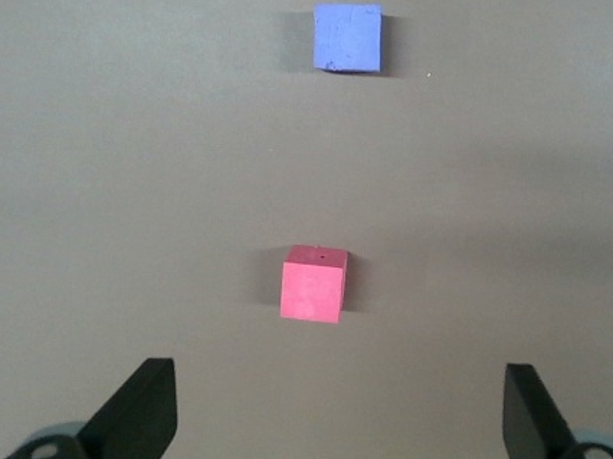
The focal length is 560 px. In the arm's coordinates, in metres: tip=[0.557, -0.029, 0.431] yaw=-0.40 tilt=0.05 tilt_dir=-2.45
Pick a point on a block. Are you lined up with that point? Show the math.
Block: pixel (311, 271)
Where the gripper would land: (375, 189)
Gap right in the picture ≈ -0.063 m
Gap up in the picture ≈ -0.073 m
Picture right, in the arm's axes = (cos(yaw), sin(yaw)) = (cos(-0.40), sin(-0.40)) = (0.921, -0.389)
Picture up, in the arm's axes = (-sin(yaw), cos(yaw)) = (0.389, 0.921)
Move = gap right × picture right + gap up × picture up = -0.063 × (0.921, -0.389) + (-0.073) × (0.389, 0.921) = (-0.086, -0.043) m
New position = tip + move = (0.557, -0.029) + (-0.086, -0.043) = (0.471, -0.072) m
Distance to move = √((-0.086)² + (-0.043)²) = 0.096 m
Lined up (within 0.02 m)? 0.096 ≥ 0.02, so no
